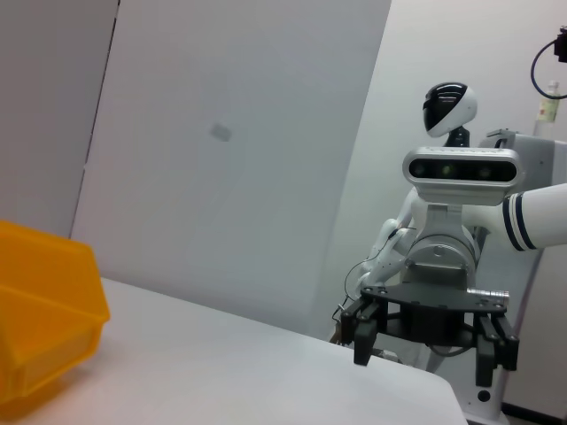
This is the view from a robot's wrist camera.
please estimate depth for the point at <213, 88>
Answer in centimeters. ~83.2 centimeters
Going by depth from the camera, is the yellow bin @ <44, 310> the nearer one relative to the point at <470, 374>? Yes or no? Yes
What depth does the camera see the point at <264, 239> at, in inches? ~33.1 inches
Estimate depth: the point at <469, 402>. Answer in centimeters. ~206.1 centimeters
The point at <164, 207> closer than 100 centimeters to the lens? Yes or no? Yes
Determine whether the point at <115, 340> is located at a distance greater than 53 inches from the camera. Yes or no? No
